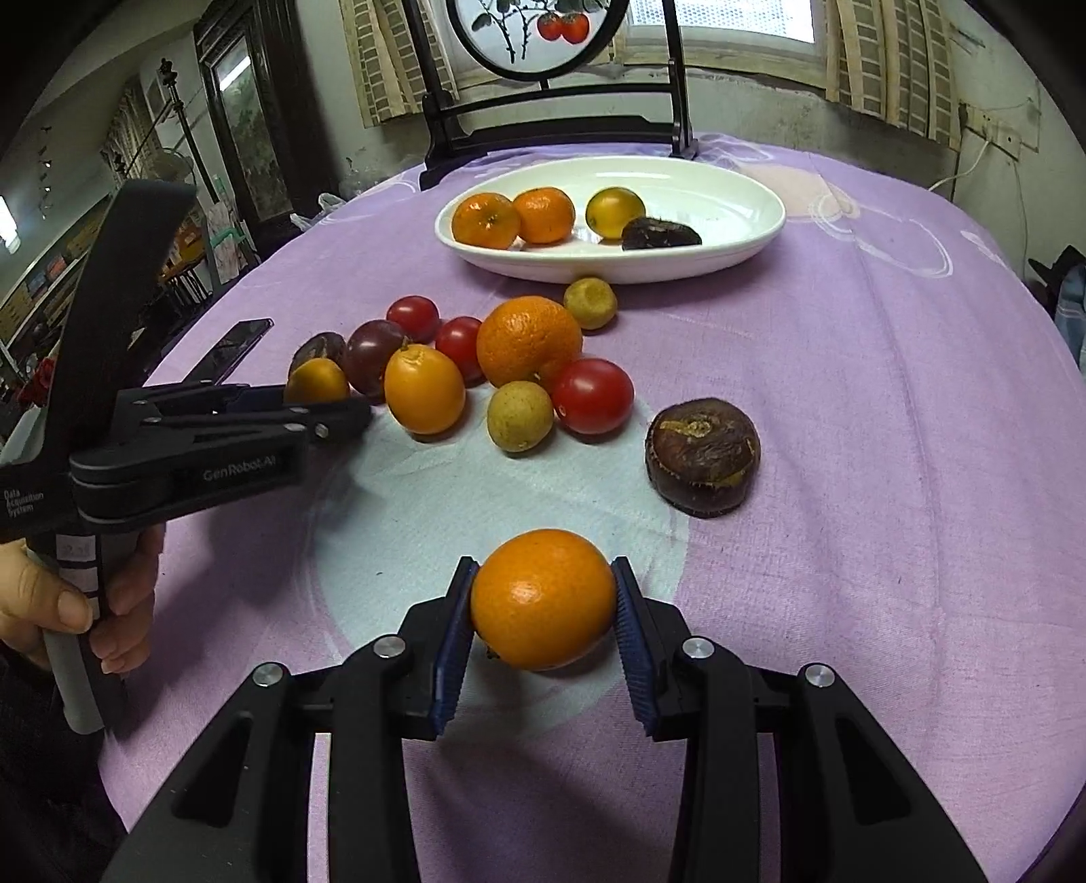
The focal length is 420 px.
Q: Scanning the photo from top to bottom, do you reach the small orange at (544, 598) before the yellow fruit at (615, 212)?
A. no
B. yes
A: A. no
Q: In a Cartesian frame with y pointing up over the image, would subtracting the y of the small orange at (544, 598) from the y of the dark brown fruit at (703, 456) give a negative or positive number?
A. negative
B. positive
A: B. positive
